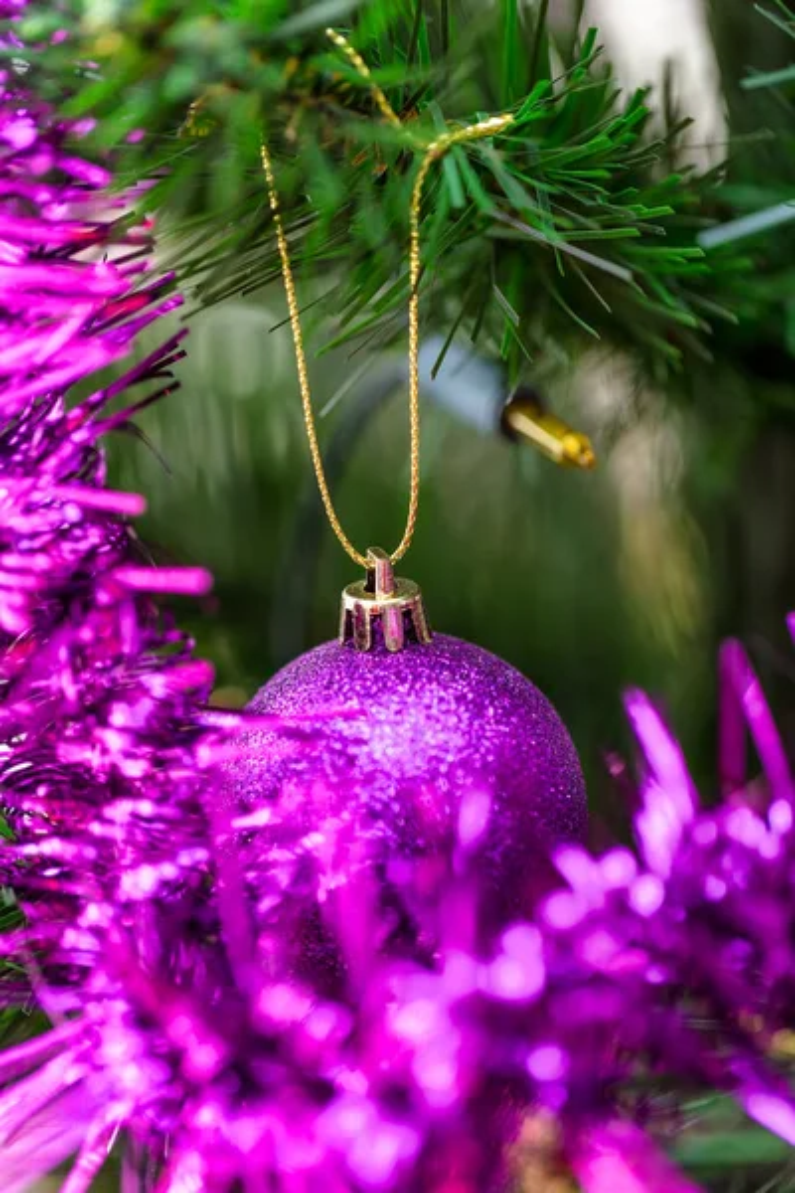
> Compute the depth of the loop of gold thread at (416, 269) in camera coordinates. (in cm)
The depth is 23.4 centimeters.
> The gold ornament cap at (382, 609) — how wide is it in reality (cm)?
Around 1.2 centimeters across.
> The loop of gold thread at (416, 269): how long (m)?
Around 0.063 meters, longest side.
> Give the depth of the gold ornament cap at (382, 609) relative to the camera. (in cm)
Estimated at 24.9 centimeters.
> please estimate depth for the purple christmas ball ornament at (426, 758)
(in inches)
I'd estimate 9.3 inches.
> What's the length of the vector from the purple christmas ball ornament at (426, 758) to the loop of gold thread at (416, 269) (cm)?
The distance is about 6.6 centimeters.
